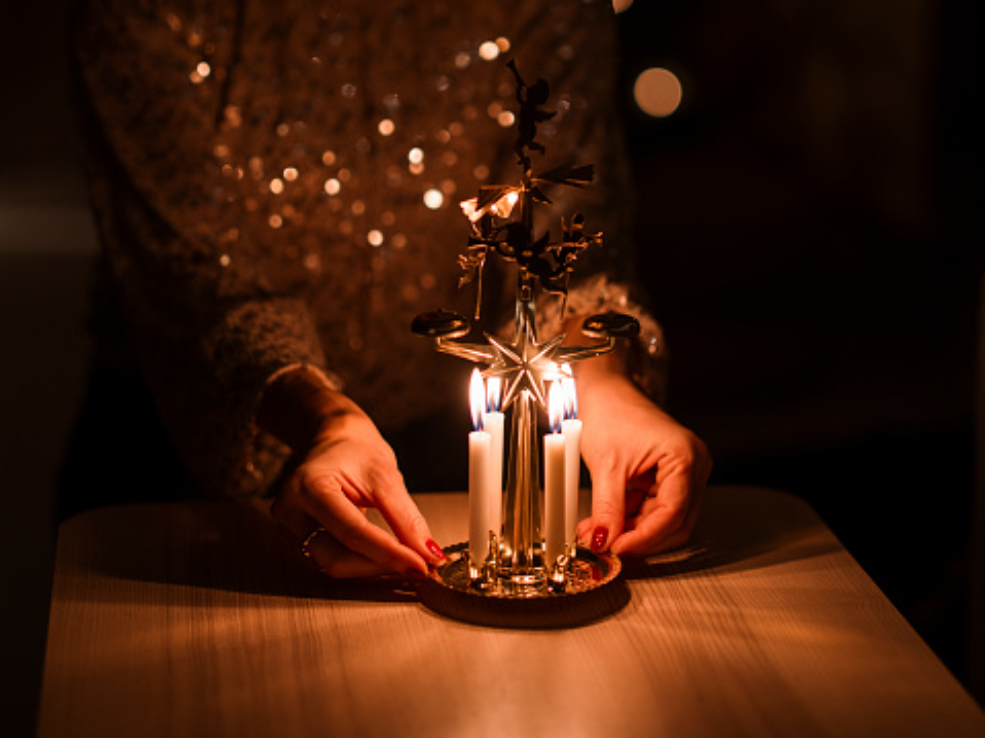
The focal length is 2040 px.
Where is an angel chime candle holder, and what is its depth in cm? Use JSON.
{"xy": [523, 371], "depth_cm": 109.9}
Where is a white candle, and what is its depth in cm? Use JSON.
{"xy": [478, 475], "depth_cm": 109.3}
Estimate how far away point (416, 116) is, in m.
1.497
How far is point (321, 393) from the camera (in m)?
1.257
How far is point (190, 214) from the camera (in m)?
1.390
